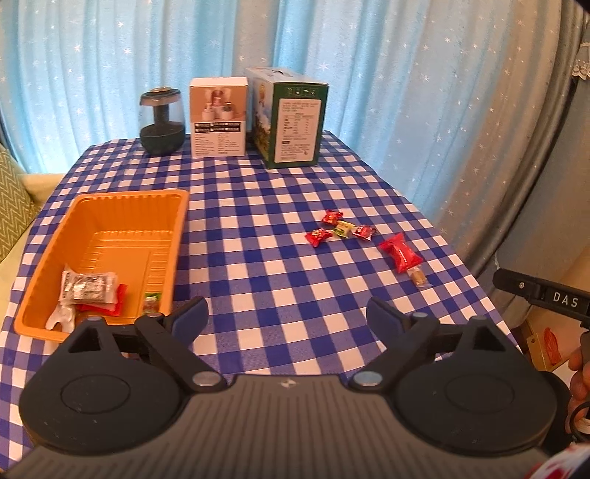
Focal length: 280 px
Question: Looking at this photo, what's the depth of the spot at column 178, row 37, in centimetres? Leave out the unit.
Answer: 65.5

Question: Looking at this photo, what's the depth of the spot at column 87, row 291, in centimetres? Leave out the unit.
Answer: 26.7

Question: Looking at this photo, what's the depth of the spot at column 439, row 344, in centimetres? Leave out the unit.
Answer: 8.1

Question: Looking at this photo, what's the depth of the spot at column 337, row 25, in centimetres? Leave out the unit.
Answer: 63.3

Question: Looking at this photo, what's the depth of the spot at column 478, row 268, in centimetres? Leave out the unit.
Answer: 119.0

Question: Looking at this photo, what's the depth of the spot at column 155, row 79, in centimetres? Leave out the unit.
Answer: 74.0

